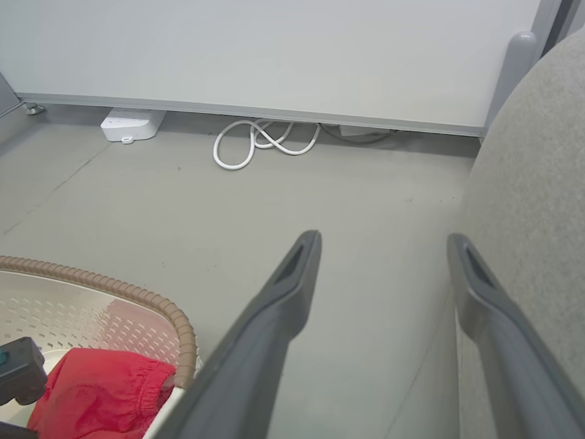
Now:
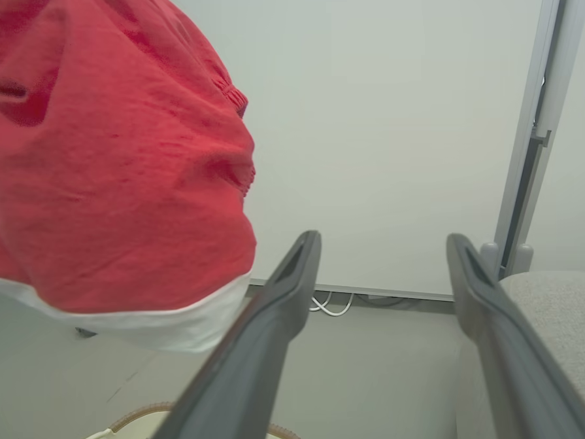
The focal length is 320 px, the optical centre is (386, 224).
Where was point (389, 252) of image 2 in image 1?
[366, 52]
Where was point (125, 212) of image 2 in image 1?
out of view
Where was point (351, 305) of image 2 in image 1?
[317, 141]
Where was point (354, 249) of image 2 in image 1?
[312, 48]
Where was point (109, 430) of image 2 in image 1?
out of view
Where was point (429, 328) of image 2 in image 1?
[422, 172]
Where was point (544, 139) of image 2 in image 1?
out of view
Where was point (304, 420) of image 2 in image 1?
[245, 282]
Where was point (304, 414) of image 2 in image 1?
[244, 275]
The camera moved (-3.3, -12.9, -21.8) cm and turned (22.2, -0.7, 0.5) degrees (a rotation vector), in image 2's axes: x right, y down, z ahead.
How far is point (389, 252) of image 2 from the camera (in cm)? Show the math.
In image 1: (366, 52)
Lens distortion: small
Corrected for the turn = (366, 52) rotated by (-22.2, 0.7, -0.5) degrees = (371, 190)
Disparity in y = 190 - 252 = -62 px
Pixels from centre = 190 - 224 = -34 px
Depth = (focal length * move down - pixels from centre * move ahead) / disparity = (320 * (-12.9) - (-34) * (-21.8)) / (-62) = (-4128 - 741.2) / (-62) = -4869.2 / (-62) = 78.5 cm
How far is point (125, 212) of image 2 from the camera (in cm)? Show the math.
In image 1: out of view, so can't triangulate
Depth: about 11.4 cm
